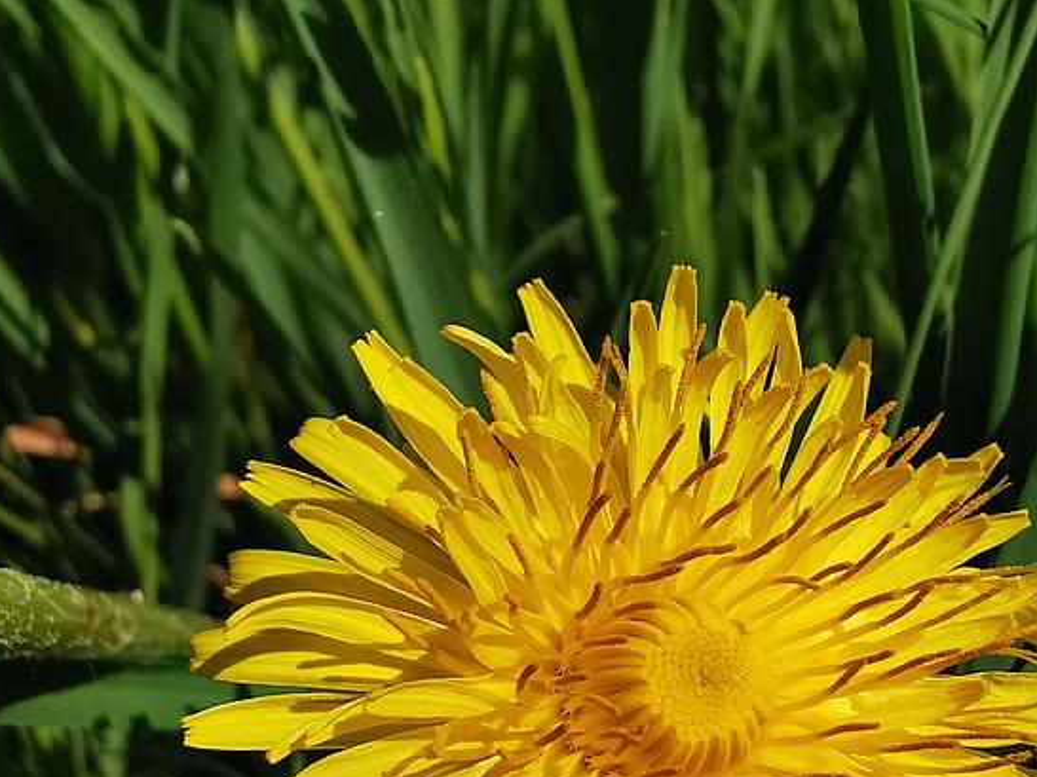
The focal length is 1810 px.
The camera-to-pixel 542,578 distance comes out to 9.7 cm.
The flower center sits 9.7 cm from the camera.
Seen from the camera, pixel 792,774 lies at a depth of 9.8 cm.
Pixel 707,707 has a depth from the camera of 9.7 cm.
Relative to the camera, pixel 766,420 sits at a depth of 9.7 cm.
